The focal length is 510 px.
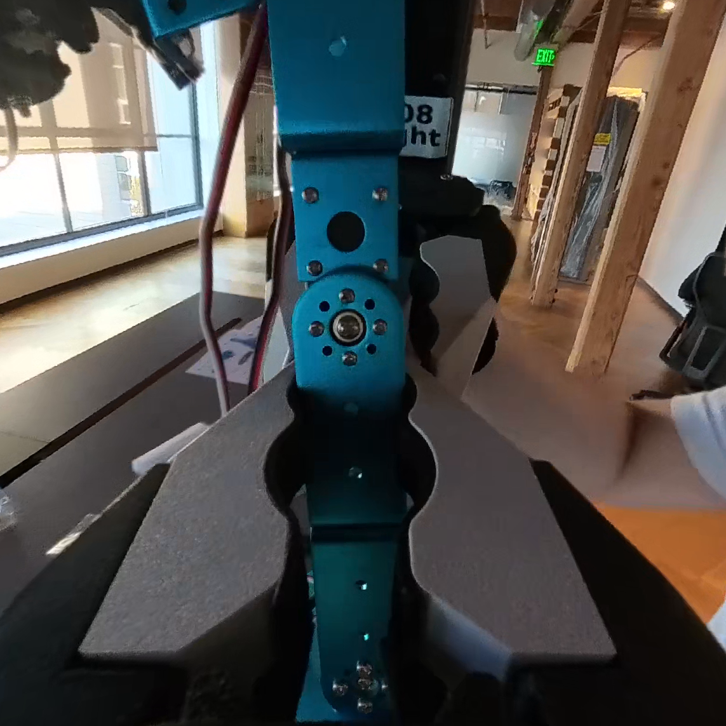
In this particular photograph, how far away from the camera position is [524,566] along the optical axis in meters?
0.072

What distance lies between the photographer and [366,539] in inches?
4.81

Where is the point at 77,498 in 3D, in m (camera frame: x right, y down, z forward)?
(-0.319, 0.157, 0.555)

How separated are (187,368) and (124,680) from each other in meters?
0.862

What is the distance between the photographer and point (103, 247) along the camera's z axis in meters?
4.851

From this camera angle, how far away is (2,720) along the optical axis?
0.053 meters

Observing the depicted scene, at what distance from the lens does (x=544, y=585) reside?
69 millimetres

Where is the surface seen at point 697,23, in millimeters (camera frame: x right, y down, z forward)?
(1444, -1433, 2376)

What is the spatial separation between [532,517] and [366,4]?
0.297 ft

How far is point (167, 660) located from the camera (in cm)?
6.0

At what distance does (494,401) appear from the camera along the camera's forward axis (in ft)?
1.200

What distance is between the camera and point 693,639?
6.2 cm

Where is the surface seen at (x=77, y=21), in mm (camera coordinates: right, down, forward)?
(-70, -82, 134)

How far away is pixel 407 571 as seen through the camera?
0.234ft
